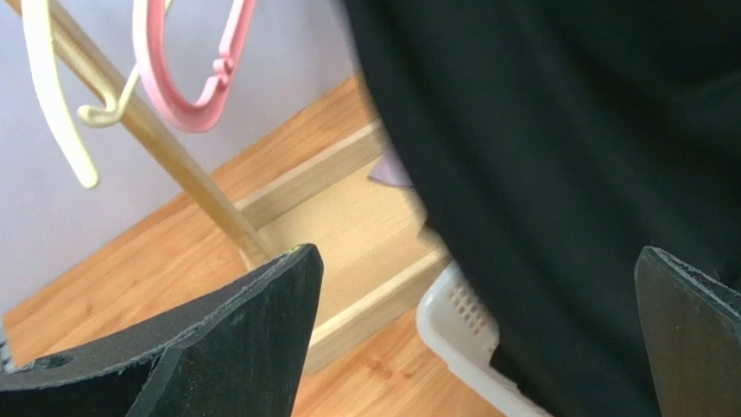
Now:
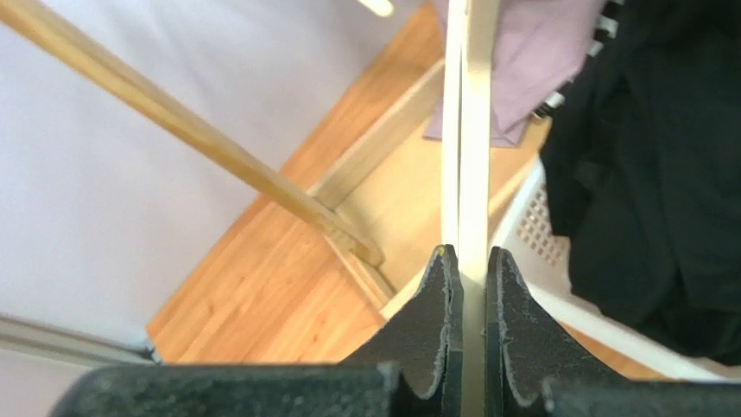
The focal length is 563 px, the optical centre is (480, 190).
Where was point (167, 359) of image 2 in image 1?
[20, 356]
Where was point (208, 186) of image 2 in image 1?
[124, 176]
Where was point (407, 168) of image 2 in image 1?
[344, 204]
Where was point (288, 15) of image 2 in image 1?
[258, 24]
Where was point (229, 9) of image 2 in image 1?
[199, 3]
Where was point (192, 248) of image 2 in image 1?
[85, 238]
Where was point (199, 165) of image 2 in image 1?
[121, 152]
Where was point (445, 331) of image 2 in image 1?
on the gripper
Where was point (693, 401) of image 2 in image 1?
on the gripper
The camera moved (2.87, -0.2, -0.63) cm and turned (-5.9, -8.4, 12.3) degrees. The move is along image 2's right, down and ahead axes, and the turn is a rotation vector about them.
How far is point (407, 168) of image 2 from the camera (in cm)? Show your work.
Match in image 1: (344, 204)
Lens distortion: small
Corrected for the turn = (344, 204) rotated by (5.9, 8.4, -12.3) degrees = (428, 166)
Disparity in x = 428 - 407 = 21 px
Pixels from centre = 428 - 480 = -52 px
Depth = (focal length * move right - pixels from centre * move ahead) / disparity = (563 * 2.87 - (-52) * (-0.63)) / 21 = (1615.81 - 32.76) / 21 = 1583.05 / 21 = 75.4 cm
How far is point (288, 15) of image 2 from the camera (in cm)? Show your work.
Match in image 1: (258, 24)
Lens distortion: small
Corrected for the turn = (258, 24) rotated by (5.9, 8.4, -12.3) degrees = (308, 12)
Disparity in x = 308 - 288 = 20 px
Pixels from centre = 308 - 480 = -172 px
Depth = (focal length * move right - pixels from centre * move ahead) / disparity = (563 * 2.87 - (-172) * (-0.63)) / 20 = (1615.81 - 108.36) / 20 = 1507.45 / 20 = 75.4 cm
